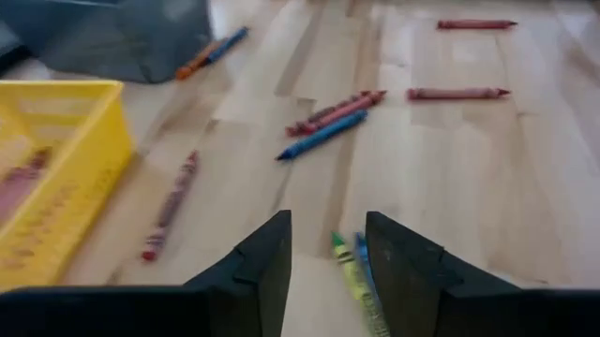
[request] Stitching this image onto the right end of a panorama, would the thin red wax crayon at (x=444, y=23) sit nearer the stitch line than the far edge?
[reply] no
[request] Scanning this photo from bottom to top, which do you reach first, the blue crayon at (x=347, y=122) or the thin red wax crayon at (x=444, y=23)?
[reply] the blue crayon
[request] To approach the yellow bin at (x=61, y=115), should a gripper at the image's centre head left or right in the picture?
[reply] left
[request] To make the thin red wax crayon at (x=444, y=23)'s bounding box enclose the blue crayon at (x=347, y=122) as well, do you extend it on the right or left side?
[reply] left
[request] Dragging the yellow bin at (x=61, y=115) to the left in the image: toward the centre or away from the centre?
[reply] away from the centre
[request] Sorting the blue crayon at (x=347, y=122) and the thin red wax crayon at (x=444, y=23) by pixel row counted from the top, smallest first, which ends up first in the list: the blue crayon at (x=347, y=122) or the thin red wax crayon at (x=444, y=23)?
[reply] the thin red wax crayon
